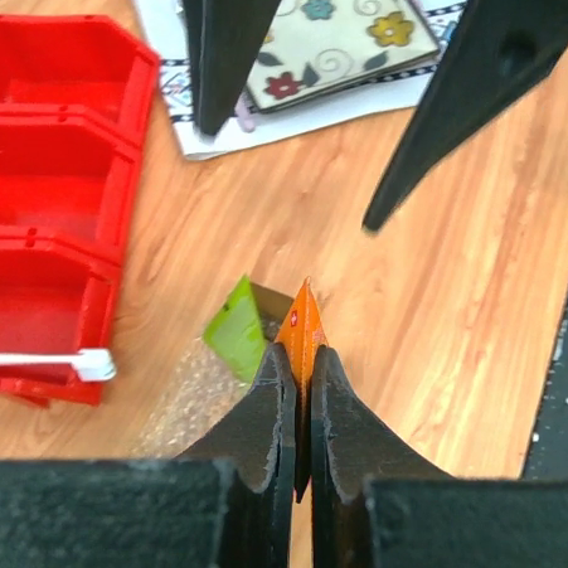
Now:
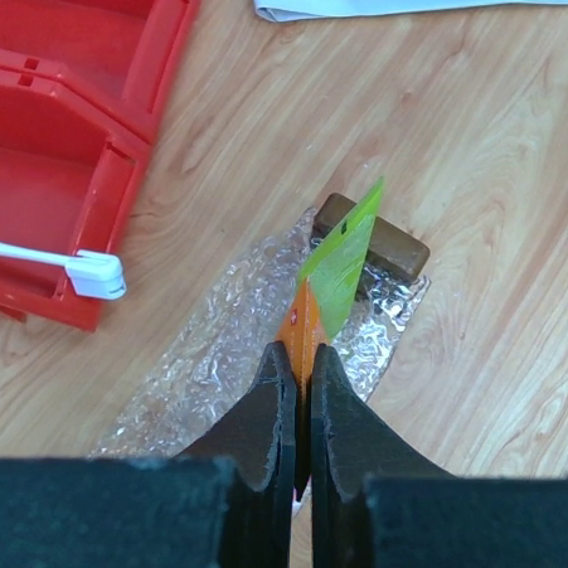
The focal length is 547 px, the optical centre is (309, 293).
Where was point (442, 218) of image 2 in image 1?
[341, 279]
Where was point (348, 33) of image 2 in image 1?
[254, 158]
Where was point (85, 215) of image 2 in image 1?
[81, 325]
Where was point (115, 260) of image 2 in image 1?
[106, 351]
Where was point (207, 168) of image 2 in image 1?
[165, 274]
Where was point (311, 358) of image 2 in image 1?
on the gripper
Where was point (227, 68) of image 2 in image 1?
[170, 200]
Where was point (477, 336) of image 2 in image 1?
[379, 361]
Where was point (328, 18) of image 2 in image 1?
[237, 150]
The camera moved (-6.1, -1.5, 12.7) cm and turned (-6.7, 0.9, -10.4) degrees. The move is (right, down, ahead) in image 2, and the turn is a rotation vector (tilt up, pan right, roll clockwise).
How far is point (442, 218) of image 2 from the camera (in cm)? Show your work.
Same point in image 1: (341, 279)
Lens distortion: small
Without the rotation = (341, 279) rotated by (6.7, -0.9, 10.4) degrees = (341, 220)
Parallax in x = 341 - 442 = -101 px
Pixels from centre = 341 - 309 = 32 px
Depth = (focal length * move right - pixels from centre * move ahead) / parallax = (547 * (-6.1) - 32 * 12.7) / (-101) = (-3336.7 - 406.4) / (-101) = -3743.1 / (-101) = 37.1 cm
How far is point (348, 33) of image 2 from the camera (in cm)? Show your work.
Same point in image 1: (254, 158)
Lens distortion: small
Without the rotation = (254, 158) rotated by (6.7, -0.9, 10.4) degrees = (275, 79)
Parallax in x = 275 - 348 = -73 px
Pixels from centre = 275 - 309 = -34 px
Depth = (focal length * move right - pixels from centre * move ahead) / parallax = (547 * (-6.1) - (-34) * 12.7) / (-73) = (-3336.7 - (-431.8)) / (-73) = -2904.9 / (-73) = 39.8 cm
